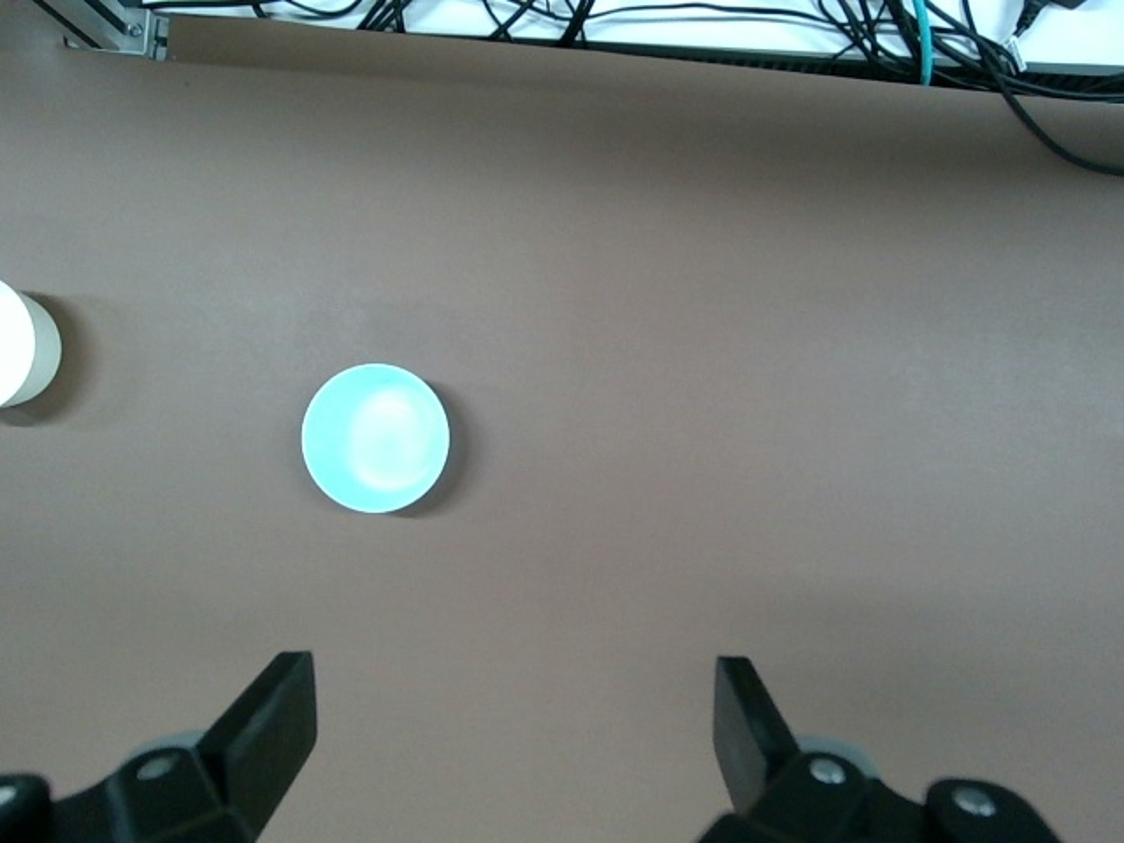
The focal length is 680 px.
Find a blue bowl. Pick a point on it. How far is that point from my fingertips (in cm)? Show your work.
Where the fingertips would meet: pixel (521, 671), depth ≈ 16.4 cm
Blue bowl: pixel (374, 439), depth ≈ 58.1 cm
Ahead = object depth - fingertip depth = 58.1 - 16.4 = 41.7 cm
Right of the fingertips ≈ -15.3 cm
Down from the fingertips ≈ -4.6 cm
Total distance = √(ahead² + right² + down²) = √(41.7² + (-15.3)² + (-4.6)²) = 44.7 cm
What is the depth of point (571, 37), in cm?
59.7
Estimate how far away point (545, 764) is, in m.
0.566
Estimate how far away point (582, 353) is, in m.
0.583
